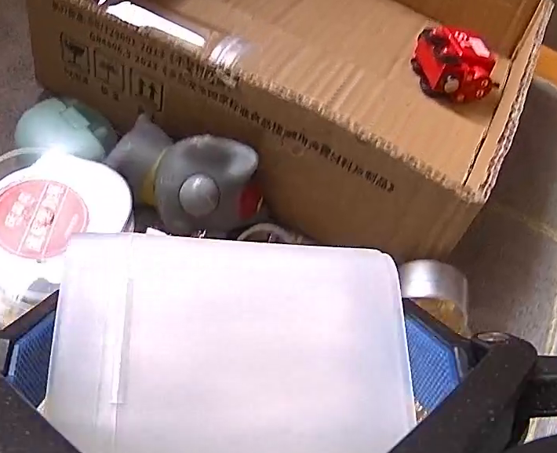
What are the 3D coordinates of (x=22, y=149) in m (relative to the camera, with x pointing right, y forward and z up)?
(-0.127, 0.269, 0.037)

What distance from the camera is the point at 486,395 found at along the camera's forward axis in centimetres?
7.7

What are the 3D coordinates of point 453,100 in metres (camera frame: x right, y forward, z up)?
(0.115, 0.363, 0.080)

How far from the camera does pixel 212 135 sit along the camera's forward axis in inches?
10.84

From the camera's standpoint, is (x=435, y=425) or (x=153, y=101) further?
(x=153, y=101)

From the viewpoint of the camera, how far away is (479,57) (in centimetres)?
35.1

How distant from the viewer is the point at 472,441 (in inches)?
2.62

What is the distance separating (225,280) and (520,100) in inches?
8.58

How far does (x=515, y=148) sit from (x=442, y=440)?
343mm

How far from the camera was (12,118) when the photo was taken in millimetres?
306

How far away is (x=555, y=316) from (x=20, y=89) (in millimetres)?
334

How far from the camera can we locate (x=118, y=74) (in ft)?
0.910

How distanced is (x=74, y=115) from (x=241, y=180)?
0.107 metres

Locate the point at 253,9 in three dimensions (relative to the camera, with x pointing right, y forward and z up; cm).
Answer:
(-1.6, 38.5, 14.9)

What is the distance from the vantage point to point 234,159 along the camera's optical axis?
24.8cm

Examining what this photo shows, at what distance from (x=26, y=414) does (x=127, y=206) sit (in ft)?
0.589

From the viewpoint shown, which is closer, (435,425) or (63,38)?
(435,425)

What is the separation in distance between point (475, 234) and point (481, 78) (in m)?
0.103

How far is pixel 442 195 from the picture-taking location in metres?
0.231

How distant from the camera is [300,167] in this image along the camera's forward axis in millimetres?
261
